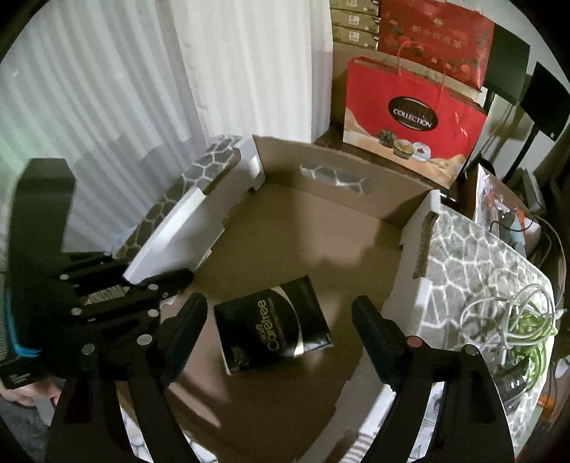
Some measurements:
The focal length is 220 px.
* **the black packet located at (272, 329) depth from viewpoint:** 132 millimeters
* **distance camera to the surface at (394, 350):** 66 millimeters
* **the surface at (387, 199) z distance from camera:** 175 millimeters
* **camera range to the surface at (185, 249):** 172 millimeters
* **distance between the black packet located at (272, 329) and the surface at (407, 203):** 148 millimeters
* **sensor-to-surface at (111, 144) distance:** 265 millimeters
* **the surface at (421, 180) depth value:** 470 millimeters
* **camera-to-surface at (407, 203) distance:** 164 millimeters
